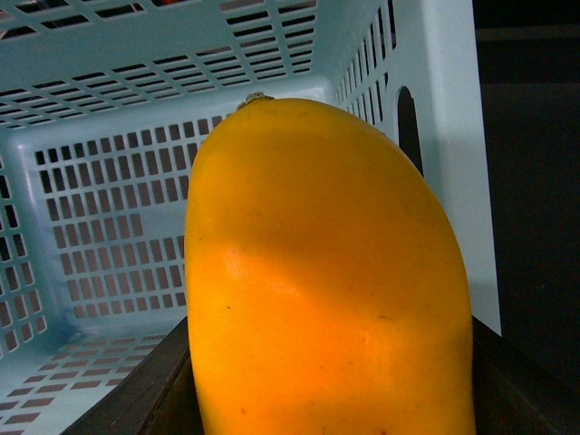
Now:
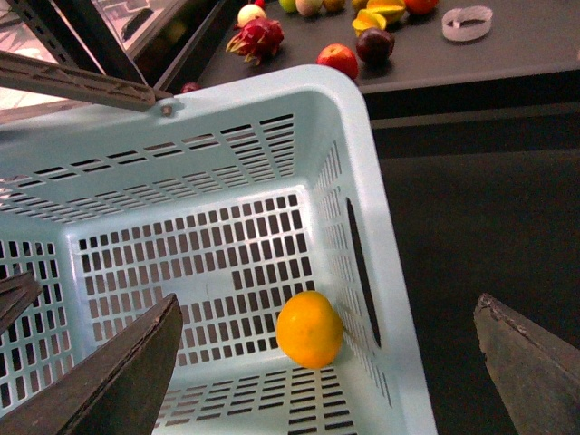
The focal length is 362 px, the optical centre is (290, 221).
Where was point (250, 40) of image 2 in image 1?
out of view
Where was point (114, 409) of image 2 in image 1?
on the gripper
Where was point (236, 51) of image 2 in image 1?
out of view
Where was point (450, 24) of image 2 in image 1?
out of view
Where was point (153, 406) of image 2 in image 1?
on the gripper
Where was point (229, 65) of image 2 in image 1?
out of view
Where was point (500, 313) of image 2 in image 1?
on the gripper
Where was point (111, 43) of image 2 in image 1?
out of view
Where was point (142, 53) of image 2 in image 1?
out of view
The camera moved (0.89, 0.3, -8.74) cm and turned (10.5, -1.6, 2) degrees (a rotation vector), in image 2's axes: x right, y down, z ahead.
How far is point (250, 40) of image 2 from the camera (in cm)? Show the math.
Match in image 1: out of view, so can't triangulate
Depth: about 95.0 cm
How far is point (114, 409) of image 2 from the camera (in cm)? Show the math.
Match in image 1: it moves with the camera, so can't triangulate
Depth: about 6.9 cm
